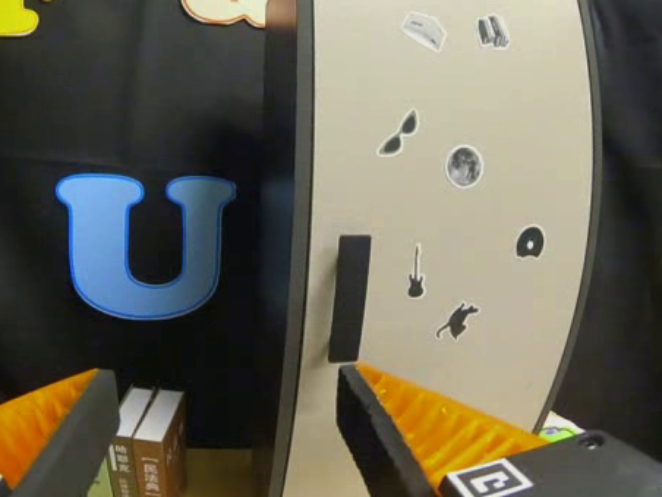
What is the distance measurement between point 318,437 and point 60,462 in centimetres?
45.3

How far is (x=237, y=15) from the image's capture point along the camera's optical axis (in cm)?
77.0

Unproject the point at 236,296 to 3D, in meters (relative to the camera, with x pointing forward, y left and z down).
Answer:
(0.868, 0.173, 0.106)

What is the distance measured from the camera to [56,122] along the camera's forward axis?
27.13 inches

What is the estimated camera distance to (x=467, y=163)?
46.2cm

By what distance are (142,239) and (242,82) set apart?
379mm

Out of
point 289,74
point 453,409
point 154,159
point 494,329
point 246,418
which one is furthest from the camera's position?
point 246,418

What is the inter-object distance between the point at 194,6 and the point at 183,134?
0.285 metres

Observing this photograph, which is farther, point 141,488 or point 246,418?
point 246,418

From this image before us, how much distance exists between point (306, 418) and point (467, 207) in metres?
0.305

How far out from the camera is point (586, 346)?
3.459 feet

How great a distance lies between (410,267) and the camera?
468mm

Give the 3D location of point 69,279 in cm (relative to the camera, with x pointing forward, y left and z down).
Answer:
(75.5, 46.3, 8.3)

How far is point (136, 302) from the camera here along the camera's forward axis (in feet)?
2.640

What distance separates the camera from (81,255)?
2.476 ft

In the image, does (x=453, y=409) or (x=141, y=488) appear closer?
(x=453, y=409)

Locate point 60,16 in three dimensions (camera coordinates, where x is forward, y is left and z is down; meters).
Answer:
(0.646, 0.484, -0.468)

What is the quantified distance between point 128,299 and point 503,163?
2.206 ft

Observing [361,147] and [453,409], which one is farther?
[361,147]

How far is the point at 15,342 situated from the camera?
0.720 m

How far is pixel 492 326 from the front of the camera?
0.508 m

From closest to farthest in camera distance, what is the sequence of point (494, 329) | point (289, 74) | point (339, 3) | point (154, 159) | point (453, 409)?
1. point (453, 409)
2. point (339, 3)
3. point (289, 74)
4. point (494, 329)
5. point (154, 159)

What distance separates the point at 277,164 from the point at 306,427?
0.346 meters
